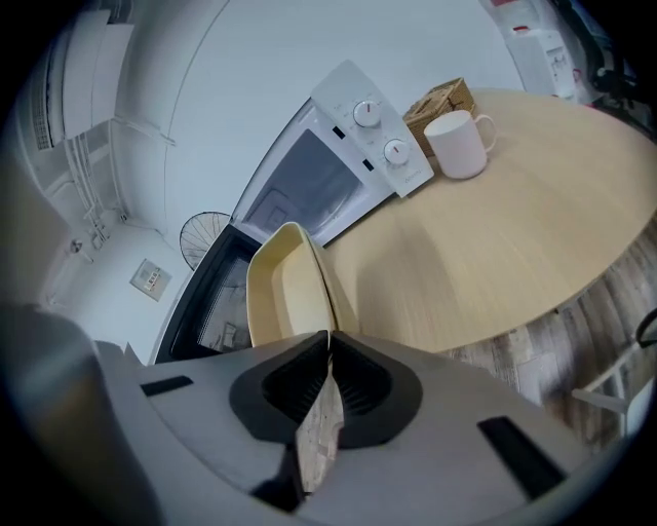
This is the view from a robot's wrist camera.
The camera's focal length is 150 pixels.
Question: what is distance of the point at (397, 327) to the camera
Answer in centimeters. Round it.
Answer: 20 centimeters.

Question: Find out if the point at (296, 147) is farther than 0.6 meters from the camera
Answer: No.

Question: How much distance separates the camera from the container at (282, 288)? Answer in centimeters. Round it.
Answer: 22 centimeters.

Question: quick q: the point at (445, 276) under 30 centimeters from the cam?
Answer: Yes.

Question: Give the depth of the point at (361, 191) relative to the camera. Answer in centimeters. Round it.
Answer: 34 centimeters.

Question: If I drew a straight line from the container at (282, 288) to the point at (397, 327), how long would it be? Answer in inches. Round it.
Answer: 7 inches.

